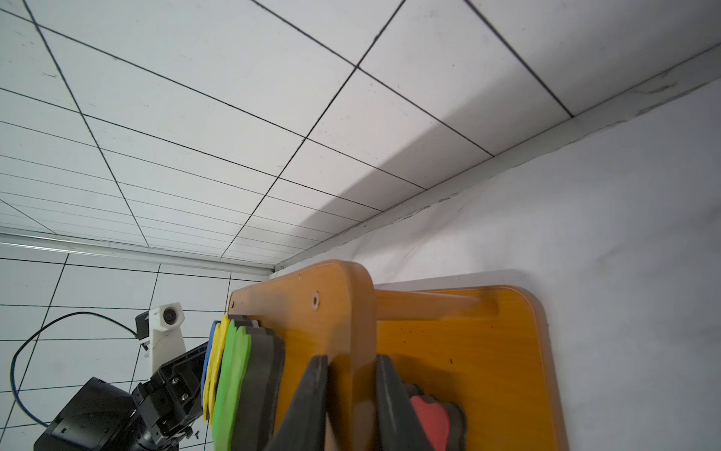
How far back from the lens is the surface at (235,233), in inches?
19.2 in, roughly.

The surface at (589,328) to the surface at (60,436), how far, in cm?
Roughly 45.4 cm in a straight line.

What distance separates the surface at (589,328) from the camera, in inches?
The camera is 5.6 in from the surface at (589,328).

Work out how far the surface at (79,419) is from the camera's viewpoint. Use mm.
About 256 mm.

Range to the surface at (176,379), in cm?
Estimated at 24.9 cm.

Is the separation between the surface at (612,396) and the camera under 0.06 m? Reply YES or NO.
NO.

